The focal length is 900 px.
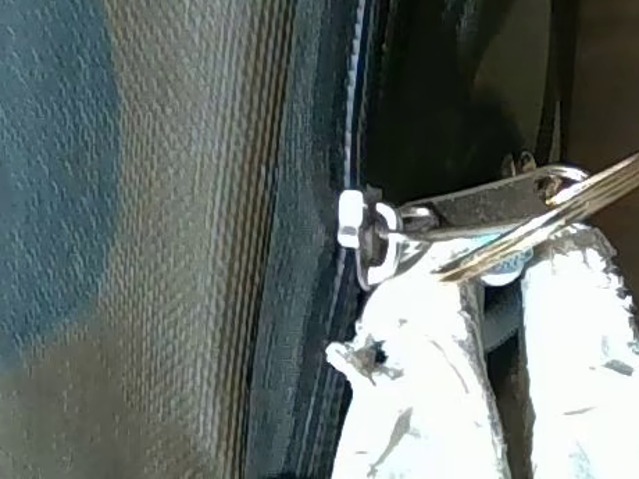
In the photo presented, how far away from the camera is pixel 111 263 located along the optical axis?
0.380 feet

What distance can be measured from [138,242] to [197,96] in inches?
0.79

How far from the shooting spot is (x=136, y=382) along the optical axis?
0.116 meters

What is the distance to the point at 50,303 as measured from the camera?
12.2 centimetres

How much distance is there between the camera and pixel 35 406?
127 millimetres

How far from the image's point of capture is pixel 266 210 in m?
0.105

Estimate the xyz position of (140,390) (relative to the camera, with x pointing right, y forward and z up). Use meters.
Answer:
(-0.022, 0.116, -0.019)

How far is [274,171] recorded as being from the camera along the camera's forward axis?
0.104 m

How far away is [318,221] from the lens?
10.4 centimetres

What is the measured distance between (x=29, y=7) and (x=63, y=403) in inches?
2.02

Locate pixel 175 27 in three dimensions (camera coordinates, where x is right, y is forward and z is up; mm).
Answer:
(-16, 106, 24)

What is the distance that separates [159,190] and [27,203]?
2.0cm

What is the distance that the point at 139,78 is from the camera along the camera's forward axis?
10.9cm

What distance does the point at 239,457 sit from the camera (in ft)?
0.358

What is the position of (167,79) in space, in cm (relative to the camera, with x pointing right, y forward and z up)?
(-1.7, 10.8, 1.8)

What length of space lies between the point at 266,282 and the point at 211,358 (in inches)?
0.47
